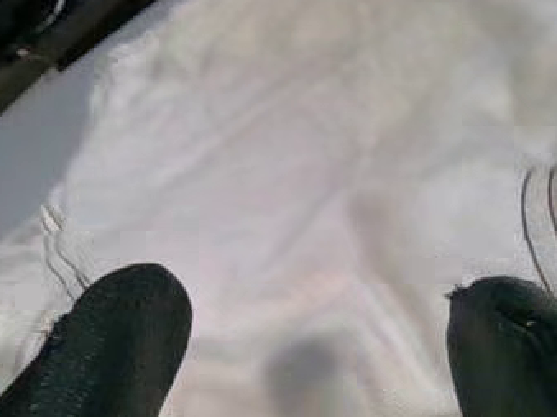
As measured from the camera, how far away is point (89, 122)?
16.70 inches

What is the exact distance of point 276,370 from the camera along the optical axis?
16.1 cm

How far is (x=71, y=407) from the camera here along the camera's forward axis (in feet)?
0.212

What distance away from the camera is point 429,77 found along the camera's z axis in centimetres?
24.8

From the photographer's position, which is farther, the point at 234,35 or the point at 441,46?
the point at 234,35

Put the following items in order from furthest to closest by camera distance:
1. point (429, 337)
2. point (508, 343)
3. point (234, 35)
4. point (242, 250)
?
point (234, 35) > point (242, 250) > point (429, 337) > point (508, 343)

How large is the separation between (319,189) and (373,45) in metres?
0.109

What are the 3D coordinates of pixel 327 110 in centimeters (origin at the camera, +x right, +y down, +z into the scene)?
(1.9, -3.9, 27.3)

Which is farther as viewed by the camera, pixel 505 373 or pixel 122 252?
pixel 122 252

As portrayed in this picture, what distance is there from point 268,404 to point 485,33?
16.4cm

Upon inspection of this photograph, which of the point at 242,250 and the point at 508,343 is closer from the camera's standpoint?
the point at 508,343

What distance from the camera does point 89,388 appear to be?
0.222ft

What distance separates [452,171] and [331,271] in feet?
0.140

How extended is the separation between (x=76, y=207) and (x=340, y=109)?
13.9cm

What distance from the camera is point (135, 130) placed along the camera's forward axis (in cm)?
37.7

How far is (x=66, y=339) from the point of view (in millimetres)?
76

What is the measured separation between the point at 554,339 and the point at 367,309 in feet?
0.299

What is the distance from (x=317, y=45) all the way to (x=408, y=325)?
0.679 ft

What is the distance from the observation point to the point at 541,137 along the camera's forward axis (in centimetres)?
17.9

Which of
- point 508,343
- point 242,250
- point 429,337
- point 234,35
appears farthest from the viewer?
point 234,35

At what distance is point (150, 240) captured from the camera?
25.8 centimetres

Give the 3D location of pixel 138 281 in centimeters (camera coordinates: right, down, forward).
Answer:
(-1.9, 1.0, 9.2)

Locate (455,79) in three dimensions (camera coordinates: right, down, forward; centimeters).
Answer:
(6.0, -4.3, 23.4)
